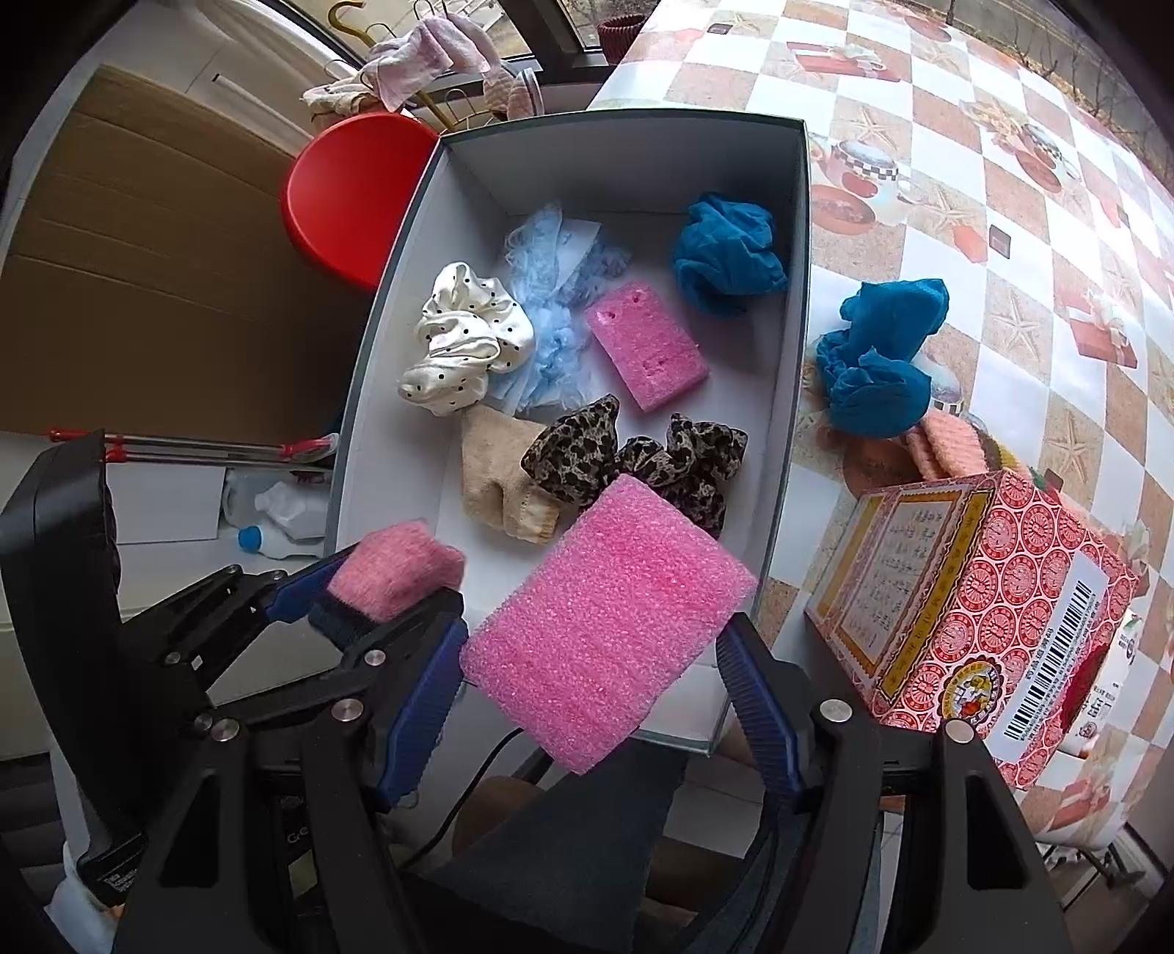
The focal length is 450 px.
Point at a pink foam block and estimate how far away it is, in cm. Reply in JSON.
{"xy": [610, 617], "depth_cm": 10.8}
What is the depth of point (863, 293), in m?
0.172
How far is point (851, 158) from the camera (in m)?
0.211
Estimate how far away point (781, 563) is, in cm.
23.5
